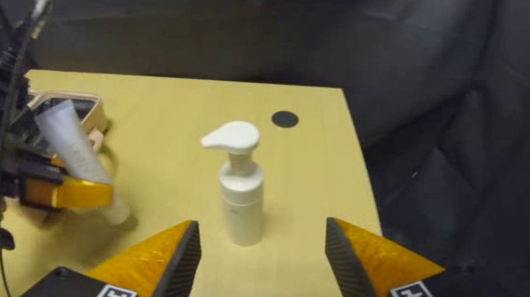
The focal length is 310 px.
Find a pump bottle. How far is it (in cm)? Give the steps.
Position in the image: (241, 199)
Endpoints: (220, 189), (264, 176)
Size in the image = sqrt((264 - 220)**2 + (189 - 176)**2) = 46 px
Real size ~ 4.6 cm
Depth = focal length * real size / size in the image = 310 * 4.6 / 46 = 31.0 cm
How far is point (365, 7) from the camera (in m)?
0.626
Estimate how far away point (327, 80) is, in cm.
75.9
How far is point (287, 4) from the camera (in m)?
0.641
